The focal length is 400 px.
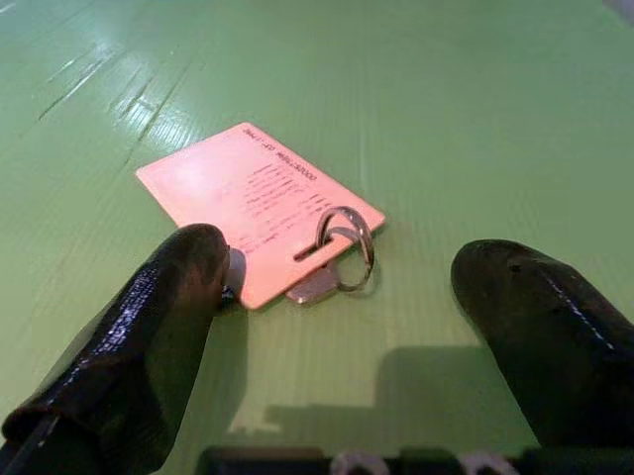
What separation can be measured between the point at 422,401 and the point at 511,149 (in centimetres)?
11.1

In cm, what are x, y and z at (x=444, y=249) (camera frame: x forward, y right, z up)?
(12.2, 3.9, -0.5)

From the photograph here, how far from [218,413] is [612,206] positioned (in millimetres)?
139

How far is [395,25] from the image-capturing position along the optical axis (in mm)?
252

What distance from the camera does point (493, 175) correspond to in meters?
0.15

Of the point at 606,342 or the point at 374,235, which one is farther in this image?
the point at 374,235

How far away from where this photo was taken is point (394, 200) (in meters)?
0.14

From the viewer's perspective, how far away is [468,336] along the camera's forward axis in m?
0.10

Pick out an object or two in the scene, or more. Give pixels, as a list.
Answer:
- tagged key ring (342, 248)

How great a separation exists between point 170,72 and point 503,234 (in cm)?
18.6

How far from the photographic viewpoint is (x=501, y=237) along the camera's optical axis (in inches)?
4.95

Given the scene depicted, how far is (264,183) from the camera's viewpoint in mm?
143

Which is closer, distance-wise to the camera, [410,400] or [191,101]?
[410,400]

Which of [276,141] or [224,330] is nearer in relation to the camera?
[224,330]

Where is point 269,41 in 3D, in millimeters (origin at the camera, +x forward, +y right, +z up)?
(242, -28, 115)

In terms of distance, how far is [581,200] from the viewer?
0.14 meters

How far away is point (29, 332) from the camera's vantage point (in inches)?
4.12

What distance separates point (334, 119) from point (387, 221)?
0.222 ft
